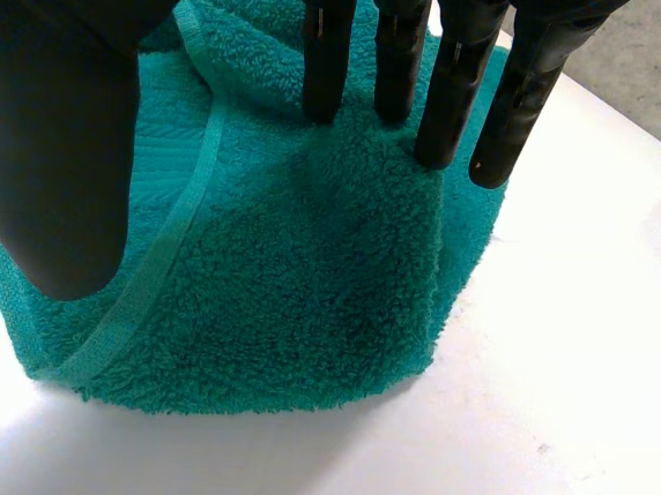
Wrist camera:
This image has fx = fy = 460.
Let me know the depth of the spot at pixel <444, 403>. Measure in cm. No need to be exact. 17 cm
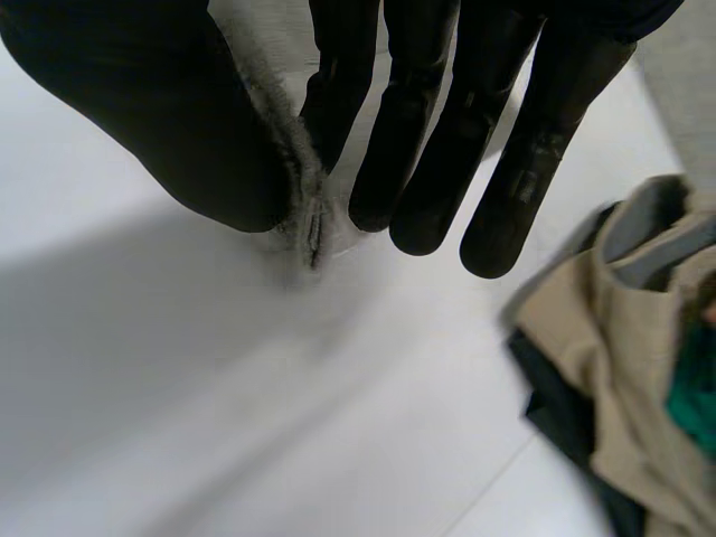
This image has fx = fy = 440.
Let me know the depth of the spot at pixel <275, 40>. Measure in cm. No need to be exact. 26 cm
